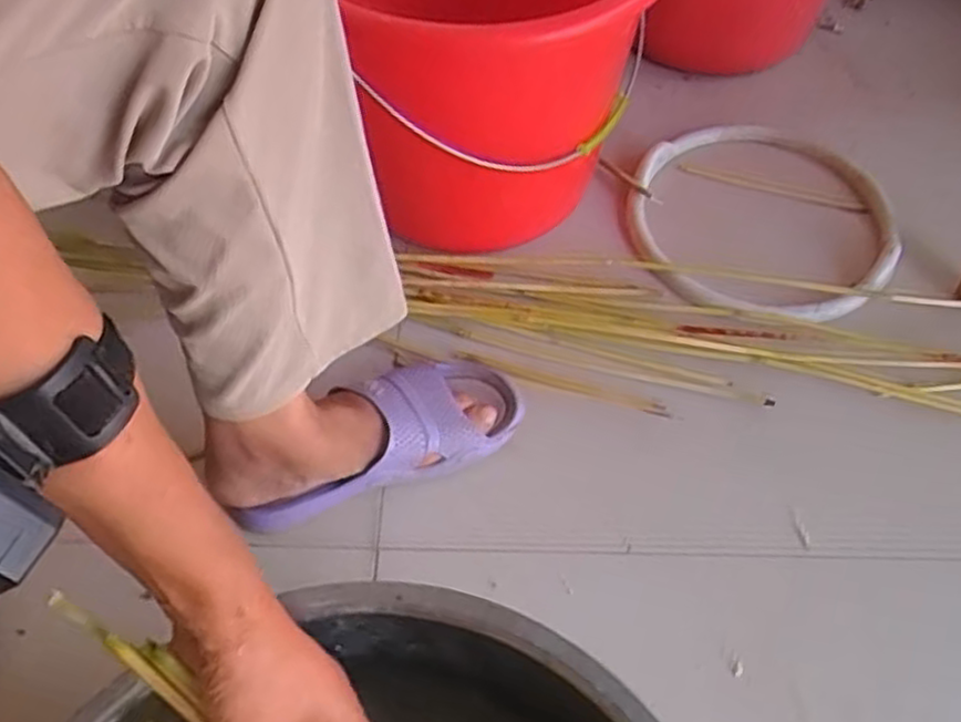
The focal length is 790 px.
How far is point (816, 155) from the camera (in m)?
0.787
